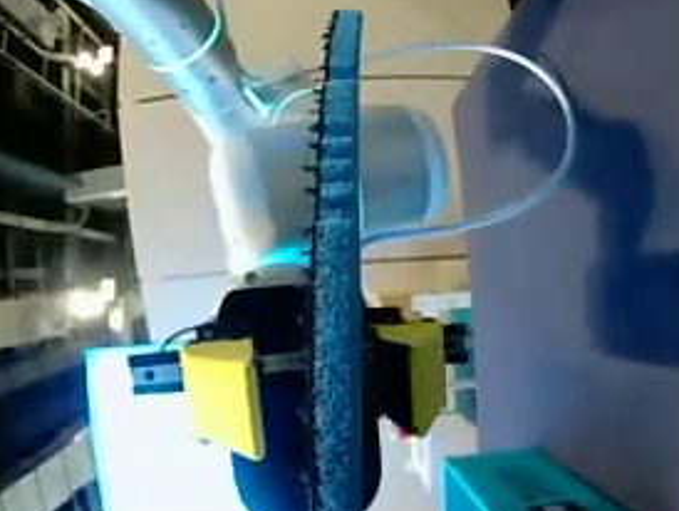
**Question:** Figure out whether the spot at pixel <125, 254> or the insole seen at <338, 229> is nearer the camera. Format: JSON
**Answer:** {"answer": "insole seen at <338, 229>"}

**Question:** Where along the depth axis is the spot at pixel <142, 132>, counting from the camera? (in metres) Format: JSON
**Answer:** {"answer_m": 2.158}

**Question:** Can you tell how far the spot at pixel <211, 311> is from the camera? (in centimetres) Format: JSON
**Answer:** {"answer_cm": 230.0}

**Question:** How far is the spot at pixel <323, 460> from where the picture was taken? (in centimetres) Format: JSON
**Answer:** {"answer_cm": 7.7}

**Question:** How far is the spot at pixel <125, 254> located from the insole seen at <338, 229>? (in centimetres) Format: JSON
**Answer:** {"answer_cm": 670.6}

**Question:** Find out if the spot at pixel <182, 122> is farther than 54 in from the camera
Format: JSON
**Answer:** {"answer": true}

